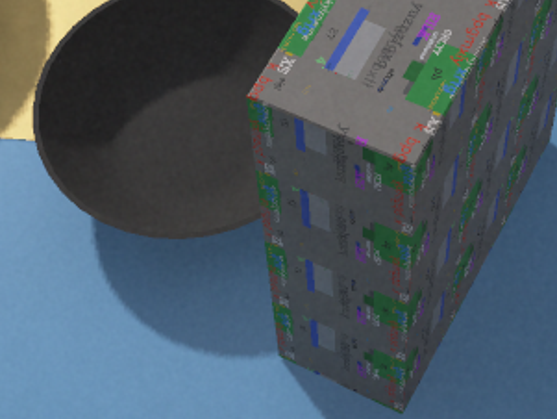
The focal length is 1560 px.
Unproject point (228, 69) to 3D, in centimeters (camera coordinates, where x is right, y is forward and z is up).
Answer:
(-2.5, 77.7, 6.9)

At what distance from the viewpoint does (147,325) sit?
718 millimetres

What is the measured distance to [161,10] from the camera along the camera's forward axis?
773 millimetres

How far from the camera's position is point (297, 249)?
600 mm

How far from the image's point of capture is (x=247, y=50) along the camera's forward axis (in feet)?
2.536

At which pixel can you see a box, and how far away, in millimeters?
(417,104), 515 millimeters

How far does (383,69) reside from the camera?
52.2 cm

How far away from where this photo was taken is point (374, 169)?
1.700ft

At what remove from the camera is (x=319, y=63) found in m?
0.525

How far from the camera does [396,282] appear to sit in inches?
22.86

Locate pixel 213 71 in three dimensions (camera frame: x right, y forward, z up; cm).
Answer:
(-3.2, 77.8, 6.8)

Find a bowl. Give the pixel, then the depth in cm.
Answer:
(160, 106), 77.0 cm
